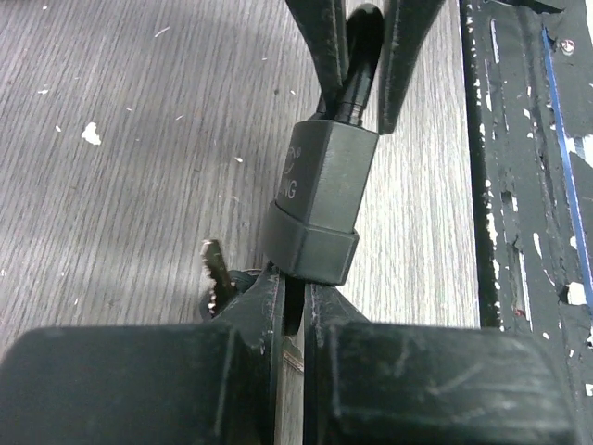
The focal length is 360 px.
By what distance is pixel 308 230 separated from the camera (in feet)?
0.349

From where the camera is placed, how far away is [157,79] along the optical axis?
169 mm

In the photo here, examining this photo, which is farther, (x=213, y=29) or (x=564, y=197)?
(x=564, y=197)

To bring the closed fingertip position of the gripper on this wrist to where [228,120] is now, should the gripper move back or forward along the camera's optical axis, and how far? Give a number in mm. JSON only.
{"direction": "forward", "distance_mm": 23}

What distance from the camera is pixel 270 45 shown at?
0.193 metres

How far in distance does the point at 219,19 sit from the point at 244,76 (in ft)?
0.119

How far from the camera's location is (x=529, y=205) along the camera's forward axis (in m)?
0.208

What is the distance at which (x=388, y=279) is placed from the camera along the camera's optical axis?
171 mm

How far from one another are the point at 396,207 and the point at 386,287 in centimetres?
4.2

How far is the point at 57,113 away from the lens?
15.2 centimetres

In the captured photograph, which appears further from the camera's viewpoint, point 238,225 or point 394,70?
point 238,225

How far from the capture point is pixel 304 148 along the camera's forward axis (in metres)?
0.113

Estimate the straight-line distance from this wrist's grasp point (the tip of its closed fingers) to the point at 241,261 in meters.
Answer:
0.022

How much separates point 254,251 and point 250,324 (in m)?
0.078

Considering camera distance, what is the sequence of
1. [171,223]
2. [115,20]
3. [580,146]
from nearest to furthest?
1. [171,223]
2. [115,20]
3. [580,146]

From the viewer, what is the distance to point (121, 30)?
172mm

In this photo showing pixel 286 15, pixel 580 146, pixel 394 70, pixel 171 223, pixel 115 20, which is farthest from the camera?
pixel 580 146

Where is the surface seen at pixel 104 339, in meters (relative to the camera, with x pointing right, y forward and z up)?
(-0.018, 0.034, -0.011)

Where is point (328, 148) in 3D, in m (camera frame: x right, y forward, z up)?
(0.009, 0.104, 0.022)

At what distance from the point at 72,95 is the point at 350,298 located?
0.150 meters

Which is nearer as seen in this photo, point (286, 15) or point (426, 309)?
point (426, 309)

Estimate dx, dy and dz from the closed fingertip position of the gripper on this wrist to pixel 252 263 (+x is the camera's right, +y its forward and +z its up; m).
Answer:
(-0.017, 0.006, 0.000)

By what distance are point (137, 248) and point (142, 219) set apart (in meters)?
0.012

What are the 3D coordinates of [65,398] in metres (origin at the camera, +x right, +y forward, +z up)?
(-0.020, 0.031, -0.015)

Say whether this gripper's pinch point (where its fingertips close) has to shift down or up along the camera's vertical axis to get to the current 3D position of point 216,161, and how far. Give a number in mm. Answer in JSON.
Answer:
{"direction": "up", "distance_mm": 45}

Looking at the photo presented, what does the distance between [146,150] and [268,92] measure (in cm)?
6.7

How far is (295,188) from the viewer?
4.47 inches
